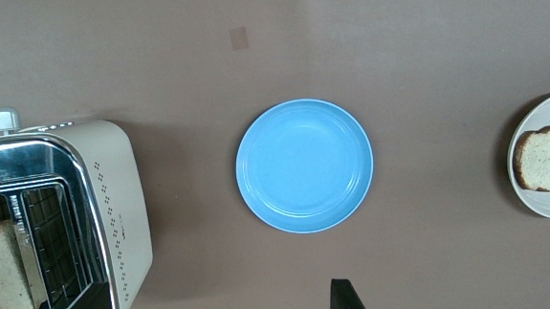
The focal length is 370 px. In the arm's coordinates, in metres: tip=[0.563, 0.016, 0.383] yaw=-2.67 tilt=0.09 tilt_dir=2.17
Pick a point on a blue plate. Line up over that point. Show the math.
Blue plate: pixel (304, 163)
Where the gripper would land: (236, 144)
Offset right in the image ~ 0.099 m
Offset up in the image ~ -0.029 m
Image right, in the arm's axes = (cos(yaw), sin(yaw)) = (cos(-2.67), sin(-2.67)) = (-0.891, -0.454)
Image up, in the arm's axes = (-sin(yaw), cos(yaw)) = (0.454, -0.891)
Move = offset right * image right + offset up * image up = 0.099 * (-0.891, -0.454) + (-0.029) * (0.454, -0.891) = (-0.101, -0.019) m
New position = tip + move = (0.563, 0.016) + (-0.101, -0.019) = (0.462, -0.003) m
Distance to move = sqrt((-0.101)**2 + (-0.019)**2) = 0.103 m
Lined up to begin with (within 0.02 m)? 0.103 >= 0.02, so no
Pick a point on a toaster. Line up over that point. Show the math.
Toaster: pixel (64, 180)
Where the gripper would land: (236, 144)
Offset right in the image ~ -0.168 m
Offset up in the image ~ -0.002 m
Image right, in the arm's axes = (cos(yaw), sin(yaw)) = (cos(-2.67), sin(-2.67)) = (-0.891, -0.454)
Image up, in the arm's axes = (-sin(yaw), cos(yaw)) = (0.454, -0.891)
Move = offset right * image right + offset up * image up = -0.168 * (-0.891, -0.454) + (-0.002) * (0.454, -0.891) = (0.149, 0.078) m
New position = tip + move = (0.563, 0.016) + (0.149, 0.078) = (0.712, 0.094) m
Distance to move = sqrt(0.149**2 + 0.078**2) = 0.168 m
Lined up to begin with (within 0.02 m)? 0.168 >= 0.02, so no
